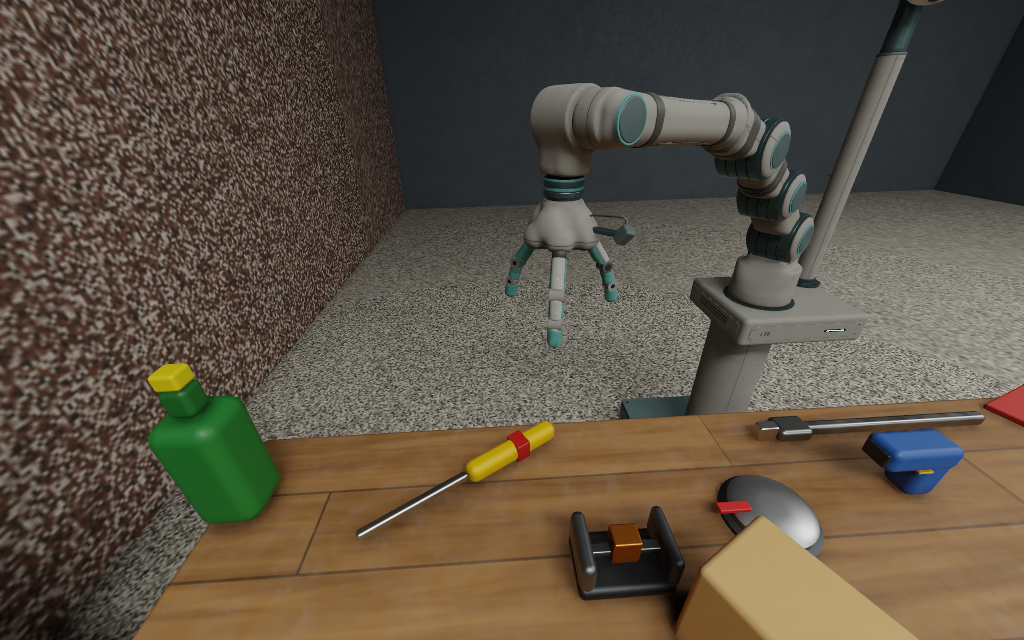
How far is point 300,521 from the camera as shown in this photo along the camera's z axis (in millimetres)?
634

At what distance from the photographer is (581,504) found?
0.65 m

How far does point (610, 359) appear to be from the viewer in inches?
91.55

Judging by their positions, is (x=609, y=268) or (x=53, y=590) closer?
(x=609, y=268)

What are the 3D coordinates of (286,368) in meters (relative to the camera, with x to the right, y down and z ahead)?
(-1.414, 0.304, 2.327)

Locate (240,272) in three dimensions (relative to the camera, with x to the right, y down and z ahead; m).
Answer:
(-1.506, -0.264, 2.058)

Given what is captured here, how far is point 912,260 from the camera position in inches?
142.00

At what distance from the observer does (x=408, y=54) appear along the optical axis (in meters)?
4.99

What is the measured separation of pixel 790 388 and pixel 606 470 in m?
1.91

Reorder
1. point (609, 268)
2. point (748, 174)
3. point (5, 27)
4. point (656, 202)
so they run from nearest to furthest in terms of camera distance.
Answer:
point (609, 268) < point (748, 174) < point (5, 27) < point (656, 202)

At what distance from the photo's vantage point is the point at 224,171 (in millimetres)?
1973

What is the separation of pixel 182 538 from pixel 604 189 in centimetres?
611.2

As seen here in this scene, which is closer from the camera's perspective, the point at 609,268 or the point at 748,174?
the point at 609,268

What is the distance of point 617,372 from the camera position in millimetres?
2211

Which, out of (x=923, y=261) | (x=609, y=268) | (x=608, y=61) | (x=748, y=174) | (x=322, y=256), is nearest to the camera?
(x=609, y=268)

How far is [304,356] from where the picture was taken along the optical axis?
95.93 inches

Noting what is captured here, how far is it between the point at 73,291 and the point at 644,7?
6300 millimetres

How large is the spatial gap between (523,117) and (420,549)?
589.0cm

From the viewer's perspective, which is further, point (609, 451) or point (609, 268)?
point (609, 451)

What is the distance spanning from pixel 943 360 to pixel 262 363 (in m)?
4.08

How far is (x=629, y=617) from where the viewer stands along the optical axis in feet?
1.65

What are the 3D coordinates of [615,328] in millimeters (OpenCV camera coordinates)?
(738, 61, 2646)

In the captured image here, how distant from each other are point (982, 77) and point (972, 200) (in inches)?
70.86
